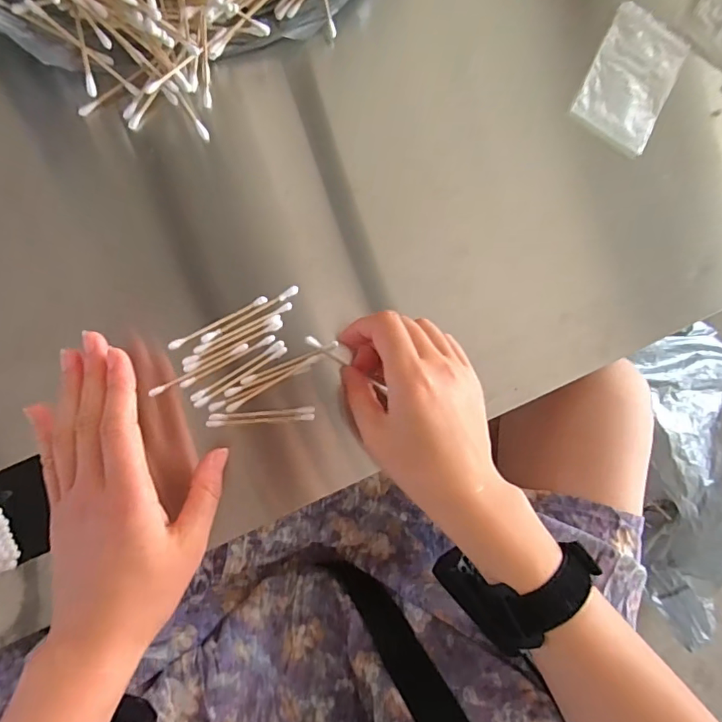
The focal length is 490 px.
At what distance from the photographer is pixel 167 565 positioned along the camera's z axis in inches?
10.19

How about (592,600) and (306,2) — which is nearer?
(592,600)

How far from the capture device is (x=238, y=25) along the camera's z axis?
12.65 inches

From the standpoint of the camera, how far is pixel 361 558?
45.7 cm

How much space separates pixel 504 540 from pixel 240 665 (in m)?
0.221

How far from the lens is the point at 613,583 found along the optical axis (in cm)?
34.9

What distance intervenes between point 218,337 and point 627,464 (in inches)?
12.79

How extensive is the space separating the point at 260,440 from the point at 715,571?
0.875 meters

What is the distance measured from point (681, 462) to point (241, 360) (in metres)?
0.820

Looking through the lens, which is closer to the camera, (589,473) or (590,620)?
(590,620)

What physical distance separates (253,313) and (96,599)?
18.7 cm

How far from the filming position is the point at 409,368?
277mm

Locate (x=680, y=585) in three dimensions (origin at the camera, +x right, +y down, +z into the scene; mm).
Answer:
(553, 389, 866)

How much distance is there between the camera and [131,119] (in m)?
0.322

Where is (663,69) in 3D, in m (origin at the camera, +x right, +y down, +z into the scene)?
(0.233, -0.225, 0.387)

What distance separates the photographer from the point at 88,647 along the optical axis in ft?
0.792

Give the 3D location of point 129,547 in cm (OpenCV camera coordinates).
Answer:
(-11.8, 9.5, 24.7)

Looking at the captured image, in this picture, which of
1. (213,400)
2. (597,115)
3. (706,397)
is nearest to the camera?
(213,400)

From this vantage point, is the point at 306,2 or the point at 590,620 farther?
the point at 306,2

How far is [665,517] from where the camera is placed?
34.80 inches

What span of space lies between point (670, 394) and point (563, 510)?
59.9 cm

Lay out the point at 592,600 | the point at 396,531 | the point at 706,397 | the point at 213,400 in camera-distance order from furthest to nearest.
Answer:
1. the point at 706,397
2. the point at 396,531
3. the point at 213,400
4. the point at 592,600

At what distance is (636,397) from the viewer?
1.303 ft
